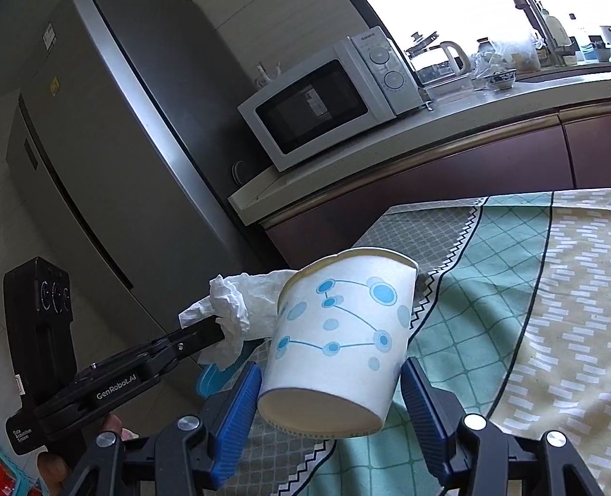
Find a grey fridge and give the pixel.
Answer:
(102, 120)

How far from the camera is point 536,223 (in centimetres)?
22.4

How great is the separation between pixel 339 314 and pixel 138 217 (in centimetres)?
74.3

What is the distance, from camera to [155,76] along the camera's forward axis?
616 millimetres

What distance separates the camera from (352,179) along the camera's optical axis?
58.7cm

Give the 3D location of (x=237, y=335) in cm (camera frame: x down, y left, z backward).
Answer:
(6.1, 4.9, -20.0)

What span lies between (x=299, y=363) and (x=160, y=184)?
0.65m

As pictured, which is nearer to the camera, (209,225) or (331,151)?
(209,225)

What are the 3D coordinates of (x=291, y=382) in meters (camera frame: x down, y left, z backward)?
(0.047, 0.005, -0.096)

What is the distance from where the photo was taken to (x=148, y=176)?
0.61 metres

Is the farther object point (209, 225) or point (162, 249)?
point (162, 249)

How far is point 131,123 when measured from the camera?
551 mm

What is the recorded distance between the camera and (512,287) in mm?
182

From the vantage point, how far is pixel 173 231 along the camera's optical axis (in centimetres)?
68.3

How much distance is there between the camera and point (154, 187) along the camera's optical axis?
0.63 metres

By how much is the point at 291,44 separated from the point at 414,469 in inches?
48.50

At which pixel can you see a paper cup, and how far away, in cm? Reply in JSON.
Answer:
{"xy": [342, 341], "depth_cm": 10.5}

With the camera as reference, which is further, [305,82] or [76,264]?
[76,264]

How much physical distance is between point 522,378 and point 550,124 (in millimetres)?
531
